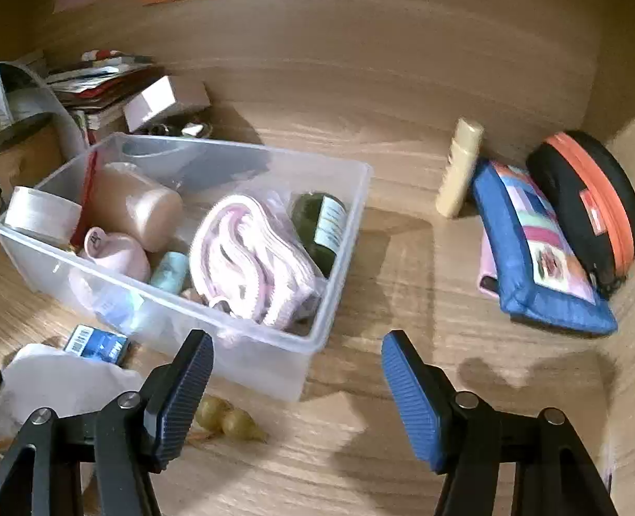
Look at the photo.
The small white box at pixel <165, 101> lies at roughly 26.6 cm from the camera.
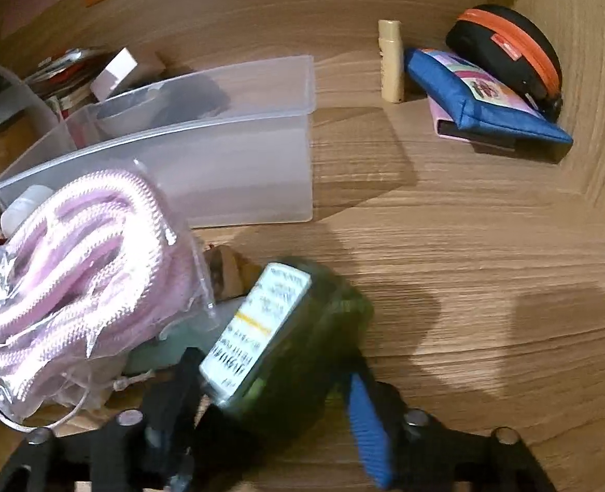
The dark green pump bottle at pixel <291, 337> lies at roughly 8.8 cm from the camera.
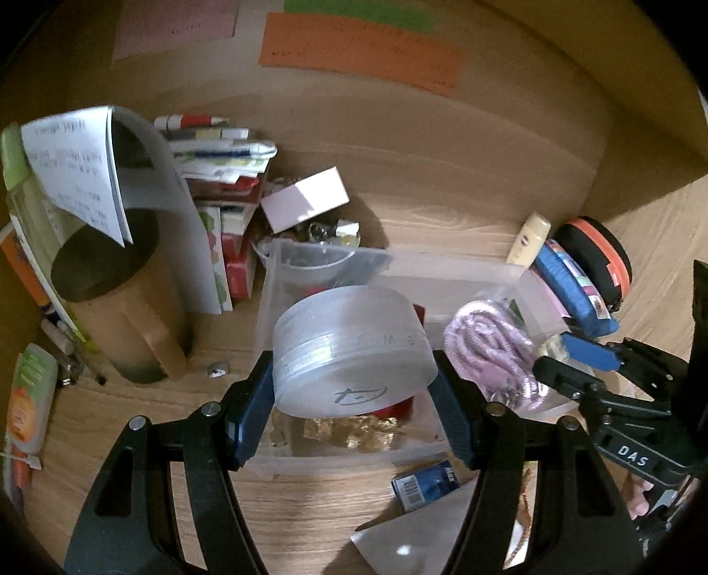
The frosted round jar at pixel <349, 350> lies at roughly 8.1 cm from the camera.
